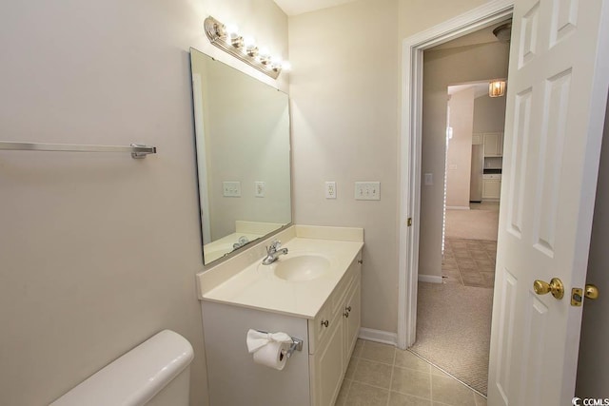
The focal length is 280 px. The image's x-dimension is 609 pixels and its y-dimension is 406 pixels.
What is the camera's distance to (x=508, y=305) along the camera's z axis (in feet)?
4.19

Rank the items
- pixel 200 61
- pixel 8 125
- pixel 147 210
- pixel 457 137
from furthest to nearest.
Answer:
pixel 457 137
pixel 200 61
pixel 147 210
pixel 8 125

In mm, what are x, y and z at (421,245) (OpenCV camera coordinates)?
(1330, 489, 3217)

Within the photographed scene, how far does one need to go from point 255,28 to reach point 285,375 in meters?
1.86

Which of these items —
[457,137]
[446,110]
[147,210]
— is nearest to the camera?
[147,210]

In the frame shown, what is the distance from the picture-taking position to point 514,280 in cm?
123

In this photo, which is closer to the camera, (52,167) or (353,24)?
(52,167)

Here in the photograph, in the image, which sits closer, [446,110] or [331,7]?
[331,7]

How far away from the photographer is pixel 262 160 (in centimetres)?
187

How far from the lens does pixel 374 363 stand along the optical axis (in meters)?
1.91

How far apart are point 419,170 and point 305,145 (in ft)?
2.69

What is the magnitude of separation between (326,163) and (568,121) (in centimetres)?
138

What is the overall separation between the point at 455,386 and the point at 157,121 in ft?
6.98

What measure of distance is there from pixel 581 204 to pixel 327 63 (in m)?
1.66

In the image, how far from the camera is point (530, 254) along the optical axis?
107 cm

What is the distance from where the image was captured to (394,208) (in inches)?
77.3

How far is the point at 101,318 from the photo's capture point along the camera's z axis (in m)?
0.92

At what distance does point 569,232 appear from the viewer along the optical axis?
0.83 metres

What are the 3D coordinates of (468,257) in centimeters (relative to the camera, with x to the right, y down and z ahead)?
(229, 76, 394)

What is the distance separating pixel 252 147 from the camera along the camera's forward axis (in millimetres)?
1786

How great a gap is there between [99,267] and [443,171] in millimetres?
3081

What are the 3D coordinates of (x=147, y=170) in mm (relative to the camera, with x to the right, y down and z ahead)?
(-593, -122, 1062)

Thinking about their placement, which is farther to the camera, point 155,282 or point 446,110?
point 446,110
